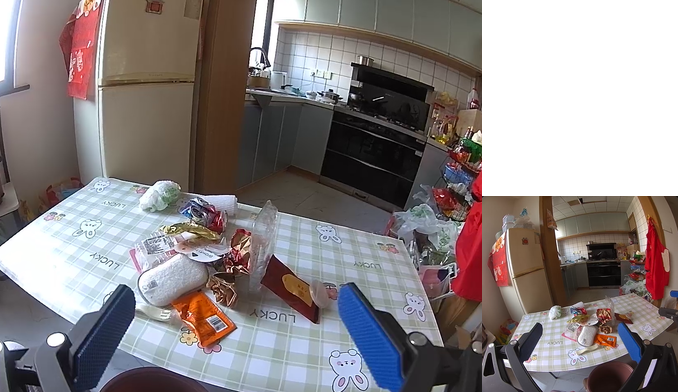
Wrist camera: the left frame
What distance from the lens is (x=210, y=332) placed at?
0.40m

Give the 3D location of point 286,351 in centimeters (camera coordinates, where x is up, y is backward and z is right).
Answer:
(-27.6, -38.5, 8.2)

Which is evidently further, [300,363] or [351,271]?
[351,271]

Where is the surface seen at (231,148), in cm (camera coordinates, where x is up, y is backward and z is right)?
(27.9, -147.5, -5.4)

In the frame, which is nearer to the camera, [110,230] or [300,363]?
[300,363]

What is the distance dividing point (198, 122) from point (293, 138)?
54.30 inches

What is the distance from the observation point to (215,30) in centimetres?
100.9

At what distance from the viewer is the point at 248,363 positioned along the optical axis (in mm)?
359

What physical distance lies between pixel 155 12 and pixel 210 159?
0.82 metres

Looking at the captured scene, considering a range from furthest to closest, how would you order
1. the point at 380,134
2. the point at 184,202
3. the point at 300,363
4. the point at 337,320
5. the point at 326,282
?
1. the point at 380,134
2. the point at 184,202
3. the point at 326,282
4. the point at 337,320
5. the point at 300,363

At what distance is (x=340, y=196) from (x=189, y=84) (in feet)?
5.71

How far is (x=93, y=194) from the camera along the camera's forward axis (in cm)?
81.1

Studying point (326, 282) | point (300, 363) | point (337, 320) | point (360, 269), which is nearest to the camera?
point (300, 363)

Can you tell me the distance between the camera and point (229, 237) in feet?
2.23

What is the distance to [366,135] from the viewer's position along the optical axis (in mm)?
2032

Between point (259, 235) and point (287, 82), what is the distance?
2875mm

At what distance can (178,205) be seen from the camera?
809 mm

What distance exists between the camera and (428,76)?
1851 mm

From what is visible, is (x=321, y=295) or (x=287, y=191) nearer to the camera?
(x=321, y=295)

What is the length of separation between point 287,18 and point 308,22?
25.0 centimetres

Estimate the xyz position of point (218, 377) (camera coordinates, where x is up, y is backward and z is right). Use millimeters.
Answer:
(-292, -331, -36)

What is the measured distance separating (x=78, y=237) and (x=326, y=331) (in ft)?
2.19

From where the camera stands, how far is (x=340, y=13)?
6.236 ft
